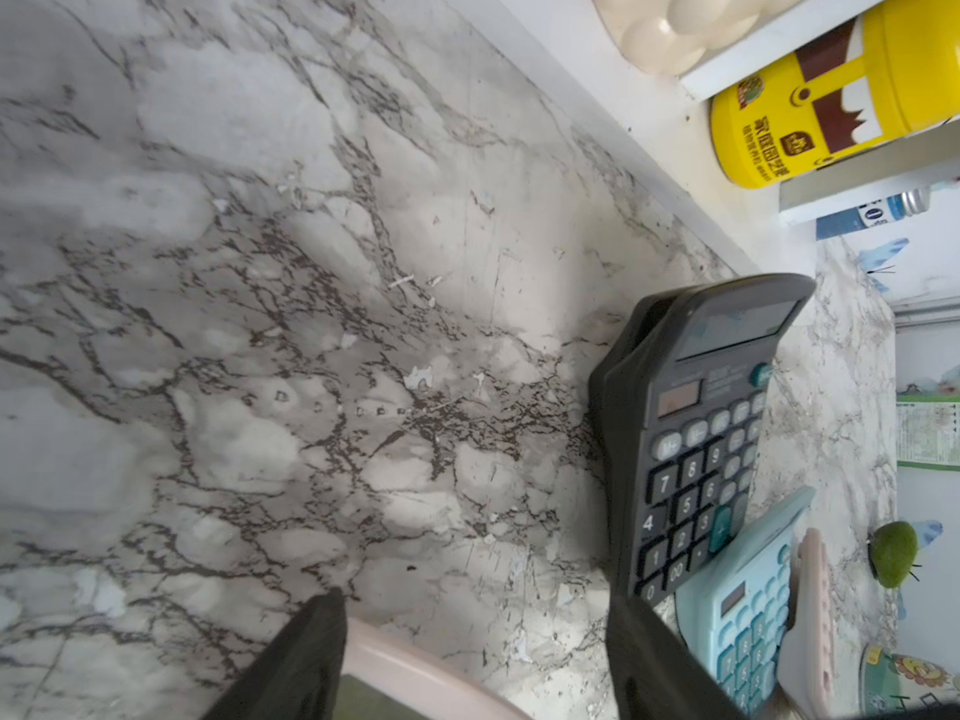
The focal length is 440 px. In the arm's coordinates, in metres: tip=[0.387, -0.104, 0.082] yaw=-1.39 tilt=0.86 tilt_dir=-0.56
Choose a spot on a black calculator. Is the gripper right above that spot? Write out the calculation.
Black calculator: pixel (702, 431)
Going straight down, the gripper lands at: (352, 551)
Error right in the image ≈ 0.138 m
Error up in the image ≈ 0.038 m
Image right, in the arm's axes = (cos(yaw), sin(yaw)) = (cos(-1.39), sin(-1.39)) = (0.180, -0.984)
Image up, in the arm's axes = (-sin(yaw), cos(yaw)) = (0.984, 0.180)
Move = error right * image right + error up * image up = 0.138 * (0.180, -0.984) + 0.038 * (0.984, 0.180) = (0.062, -0.129) m
Goal = tip + move = (0.387, -0.104) + (0.062, -0.129) = (0.449, -0.233) m
Distance to move = sqrt(0.062^2 + (-0.129)^2) = 0.143 m
Lined up (within 0.02 m)? 0.143 >= 0.02, so no
